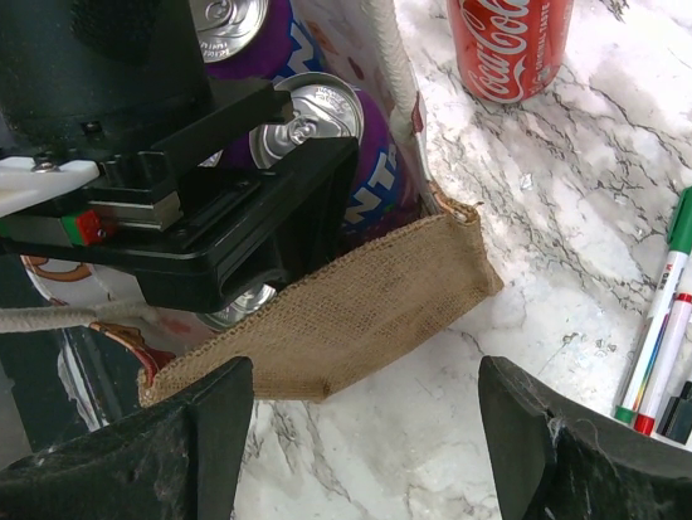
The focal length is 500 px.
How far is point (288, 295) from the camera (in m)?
0.17
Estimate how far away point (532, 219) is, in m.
0.30
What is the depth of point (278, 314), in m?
0.18
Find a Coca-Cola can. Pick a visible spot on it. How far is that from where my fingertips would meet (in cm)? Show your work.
Where the fingertips would meet: at (365, 365), depth ≈ 14.9 cm
Coca-Cola can: at (510, 43), depth ≈ 24.8 cm
Ahead = object depth - fingertip depth = 24.8 - 14.9 = 9.9 cm
Right of the fingertips ≈ 6.8 cm
Down from the fingertips ≈ -15.0 cm
Total distance = √(ahead² + right² + down²) = √(9.9² + 6.8² + (-15.0)²) = 19.2 cm
